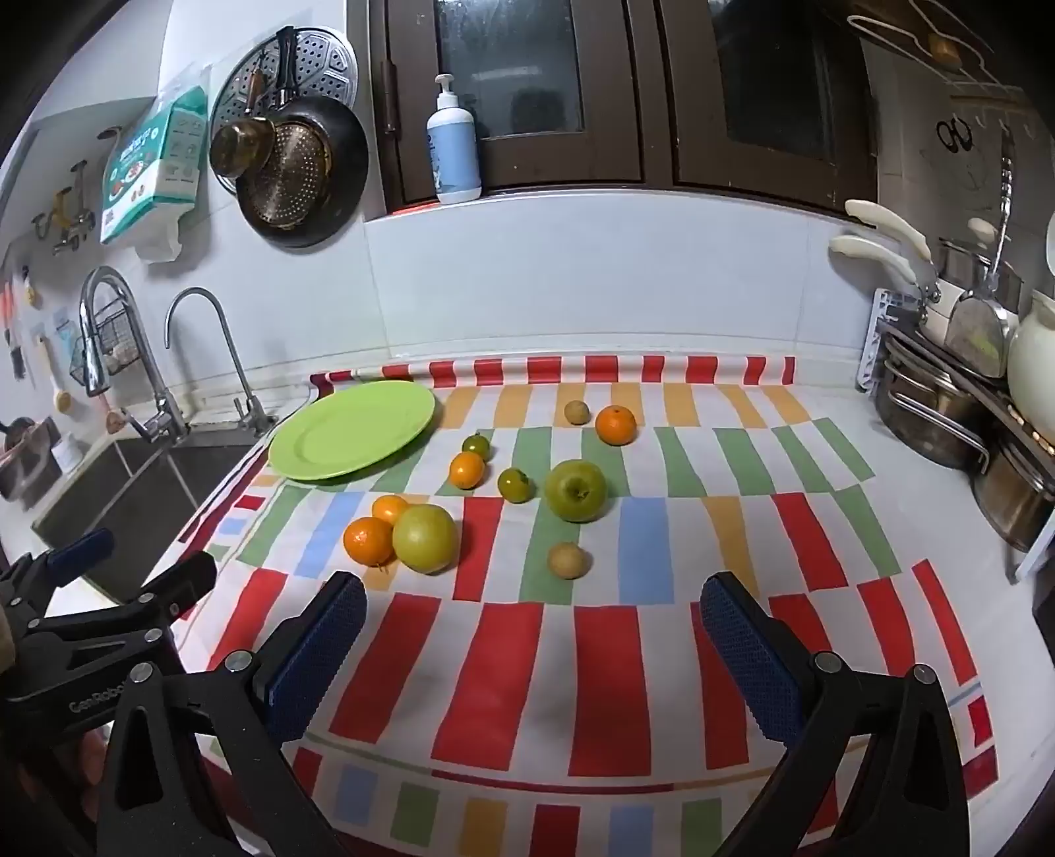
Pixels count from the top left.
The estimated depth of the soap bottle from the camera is 0.373 meters.
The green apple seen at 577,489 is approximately 0.049 meters in width.
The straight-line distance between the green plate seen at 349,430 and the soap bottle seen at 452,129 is 0.403 meters.
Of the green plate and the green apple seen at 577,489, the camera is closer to the green apple.
